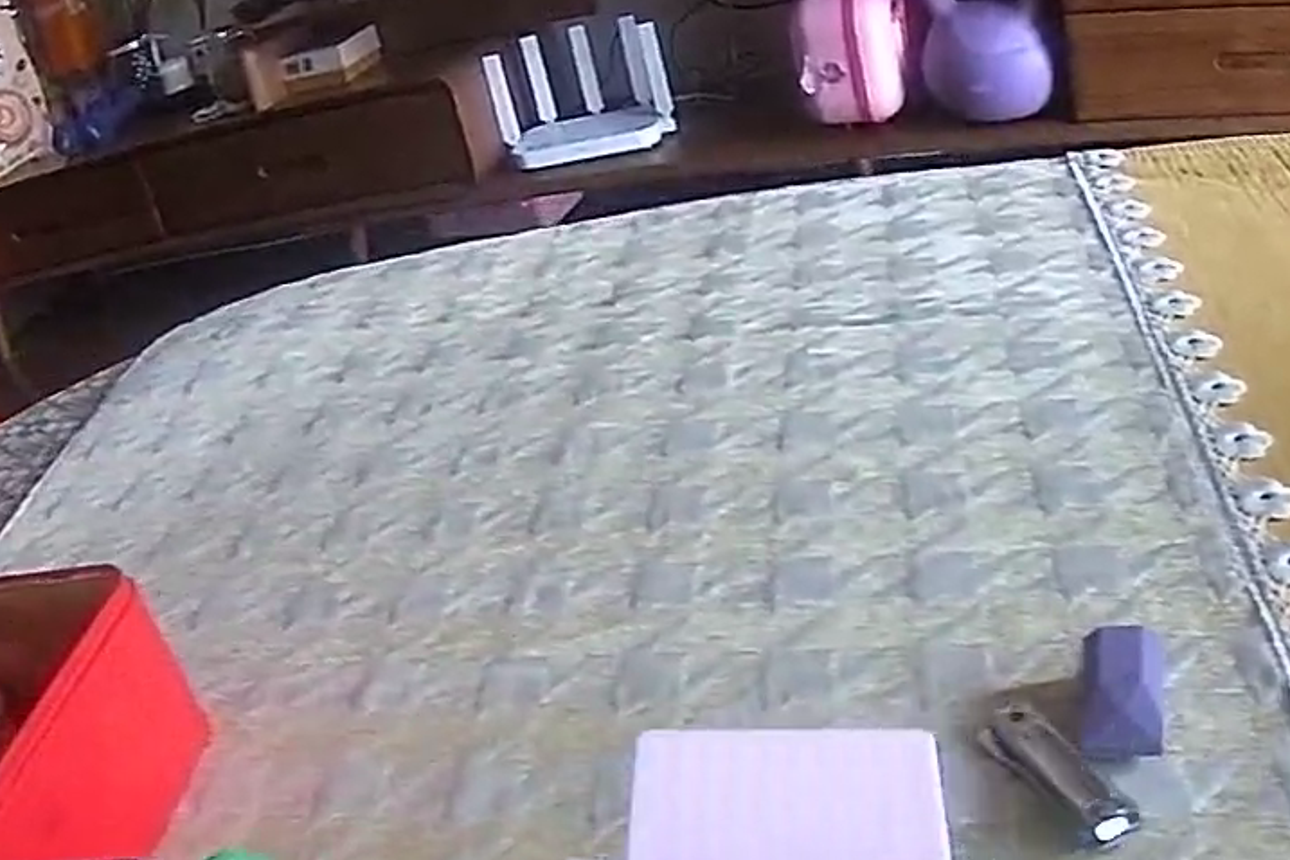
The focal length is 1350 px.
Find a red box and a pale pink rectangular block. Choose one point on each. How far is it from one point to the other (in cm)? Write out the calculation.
Red box: pixel (107, 727), depth ≈ 34.4 cm
Pale pink rectangular block: pixel (778, 857), depth ≈ 14.4 cm
Difference across the image ≈ 19.3 cm
Depth difference = 34.4 − 14.4 = 20.0 cm
Distance = √(difference across the image² + depth difference²) = √(19.3² + 20.0²) = 27.8 cm
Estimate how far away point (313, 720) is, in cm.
39.4
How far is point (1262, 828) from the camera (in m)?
0.297
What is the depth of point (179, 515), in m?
0.520
